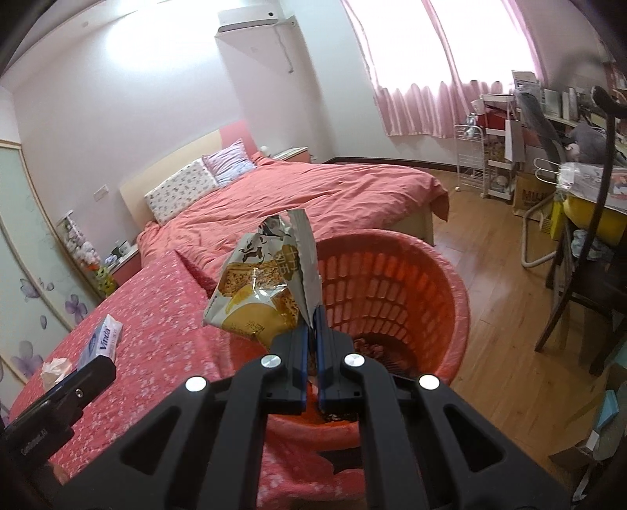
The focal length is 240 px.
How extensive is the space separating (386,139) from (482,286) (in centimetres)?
204.0

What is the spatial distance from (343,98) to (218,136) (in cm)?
152.8

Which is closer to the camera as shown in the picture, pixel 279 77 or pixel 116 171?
pixel 116 171

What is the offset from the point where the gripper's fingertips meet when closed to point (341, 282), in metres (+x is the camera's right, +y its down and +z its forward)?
(0.047, 0.006, 0.260)

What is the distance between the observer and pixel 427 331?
29.6 cm

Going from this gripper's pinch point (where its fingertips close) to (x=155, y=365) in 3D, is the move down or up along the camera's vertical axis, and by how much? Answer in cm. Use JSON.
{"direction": "down", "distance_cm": 10.0}

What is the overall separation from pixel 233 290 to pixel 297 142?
302.6 cm

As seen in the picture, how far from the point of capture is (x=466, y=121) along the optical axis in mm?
1360

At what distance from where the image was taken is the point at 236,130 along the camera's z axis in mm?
2259

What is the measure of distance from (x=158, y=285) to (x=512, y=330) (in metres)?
1.219

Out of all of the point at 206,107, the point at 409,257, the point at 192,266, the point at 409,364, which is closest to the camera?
the point at 409,257

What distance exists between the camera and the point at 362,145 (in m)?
2.702

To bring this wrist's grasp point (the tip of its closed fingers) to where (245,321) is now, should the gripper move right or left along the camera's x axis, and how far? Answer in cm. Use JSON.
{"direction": "left", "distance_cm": 4.0}

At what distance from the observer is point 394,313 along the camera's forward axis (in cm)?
38.4

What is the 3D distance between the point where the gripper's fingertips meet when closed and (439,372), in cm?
11.5

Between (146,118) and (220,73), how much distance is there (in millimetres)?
940

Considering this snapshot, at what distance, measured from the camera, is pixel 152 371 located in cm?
22.6

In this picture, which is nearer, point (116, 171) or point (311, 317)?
point (311, 317)

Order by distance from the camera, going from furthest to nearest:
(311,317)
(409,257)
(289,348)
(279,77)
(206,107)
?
1. (279,77)
2. (206,107)
3. (409,257)
4. (311,317)
5. (289,348)

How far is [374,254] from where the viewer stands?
34.2 cm

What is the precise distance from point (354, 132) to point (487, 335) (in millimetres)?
2653

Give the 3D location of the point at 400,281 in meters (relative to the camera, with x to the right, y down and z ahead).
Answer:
(0.128, 0.036, 0.334)

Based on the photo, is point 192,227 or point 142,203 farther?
point 142,203

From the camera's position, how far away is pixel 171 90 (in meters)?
1.724

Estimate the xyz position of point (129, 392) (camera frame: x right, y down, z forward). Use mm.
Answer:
(-231, 172, 202)

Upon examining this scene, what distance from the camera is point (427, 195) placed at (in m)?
1.006

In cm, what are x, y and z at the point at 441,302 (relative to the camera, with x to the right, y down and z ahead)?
(14.9, 5.3, 24.6)
